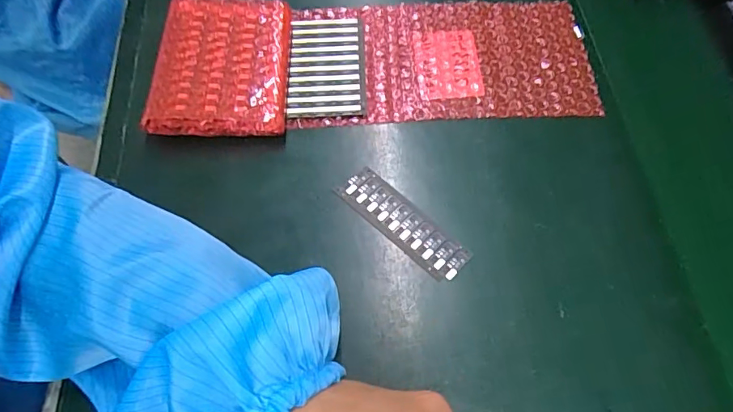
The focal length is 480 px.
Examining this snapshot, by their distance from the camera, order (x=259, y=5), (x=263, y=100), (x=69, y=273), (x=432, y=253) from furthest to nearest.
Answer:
(x=259, y=5) → (x=263, y=100) → (x=432, y=253) → (x=69, y=273)

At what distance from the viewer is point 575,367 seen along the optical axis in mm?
271

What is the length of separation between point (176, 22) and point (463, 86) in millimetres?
224

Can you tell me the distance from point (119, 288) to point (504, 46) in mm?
326

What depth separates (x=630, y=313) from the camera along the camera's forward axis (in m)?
0.285

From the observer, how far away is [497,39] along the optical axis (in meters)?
0.396

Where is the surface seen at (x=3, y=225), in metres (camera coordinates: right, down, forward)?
(-0.179, 0.010, 0.253)

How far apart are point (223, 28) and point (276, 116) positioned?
0.305 ft

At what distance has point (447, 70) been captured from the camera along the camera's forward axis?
0.379m

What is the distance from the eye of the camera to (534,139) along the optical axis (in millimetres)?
352

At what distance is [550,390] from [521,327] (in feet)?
0.128

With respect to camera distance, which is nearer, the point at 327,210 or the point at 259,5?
the point at 327,210

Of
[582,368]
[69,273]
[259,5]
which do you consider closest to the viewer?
[69,273]

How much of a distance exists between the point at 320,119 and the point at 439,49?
0.116m

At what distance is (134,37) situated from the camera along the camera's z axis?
41.7 cm

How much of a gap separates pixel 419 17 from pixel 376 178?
6.41 inches

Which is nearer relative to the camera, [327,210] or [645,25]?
[327,210]

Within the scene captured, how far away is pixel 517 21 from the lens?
1.329 feet

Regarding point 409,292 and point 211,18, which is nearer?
point 409,292

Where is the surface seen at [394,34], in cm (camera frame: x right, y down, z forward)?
(2.4, -14.2, 40.3)

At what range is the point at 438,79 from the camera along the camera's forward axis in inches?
14.80

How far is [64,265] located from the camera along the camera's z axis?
0.247 m

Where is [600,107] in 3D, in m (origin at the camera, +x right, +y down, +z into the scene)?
(0.181, -0.077, 0.360)
